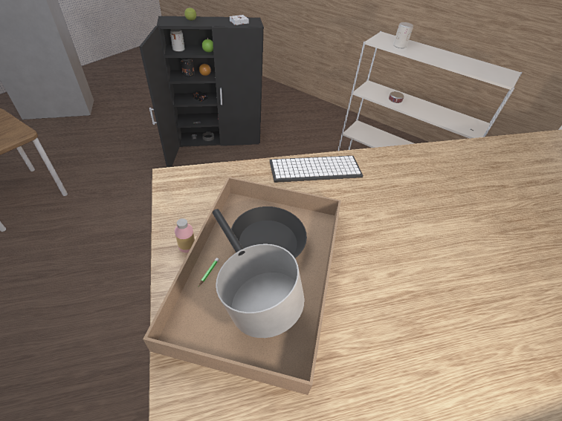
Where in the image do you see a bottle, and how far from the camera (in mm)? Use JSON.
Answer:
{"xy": [184, 235], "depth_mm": 984}

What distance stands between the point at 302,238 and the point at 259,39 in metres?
1.57

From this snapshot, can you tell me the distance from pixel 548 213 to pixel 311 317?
40.78 inches

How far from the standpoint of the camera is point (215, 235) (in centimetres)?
109.3

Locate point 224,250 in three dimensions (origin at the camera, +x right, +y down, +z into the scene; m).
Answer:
(-0.178, 0.126, 1.053)

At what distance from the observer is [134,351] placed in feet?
5.01

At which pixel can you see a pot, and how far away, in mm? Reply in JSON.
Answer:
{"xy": [259, 286], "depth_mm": 905}

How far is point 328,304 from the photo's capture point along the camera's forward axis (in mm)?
954

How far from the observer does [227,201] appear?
3.940 ft

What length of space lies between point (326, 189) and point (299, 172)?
0.12 meters

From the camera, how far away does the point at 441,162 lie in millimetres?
1455

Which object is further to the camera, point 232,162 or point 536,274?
point 232,162

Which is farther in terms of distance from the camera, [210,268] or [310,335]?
[210,268]

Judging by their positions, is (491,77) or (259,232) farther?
(491,77)

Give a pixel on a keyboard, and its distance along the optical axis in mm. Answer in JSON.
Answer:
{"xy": [314, 168], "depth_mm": 1340}

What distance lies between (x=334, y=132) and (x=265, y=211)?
1.93m

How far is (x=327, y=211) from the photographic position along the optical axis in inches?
46.66

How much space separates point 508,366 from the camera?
0.87 meters

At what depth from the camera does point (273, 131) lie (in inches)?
111.39

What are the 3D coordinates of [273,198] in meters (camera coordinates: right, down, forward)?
(-0.025, -0.042, 1.201)
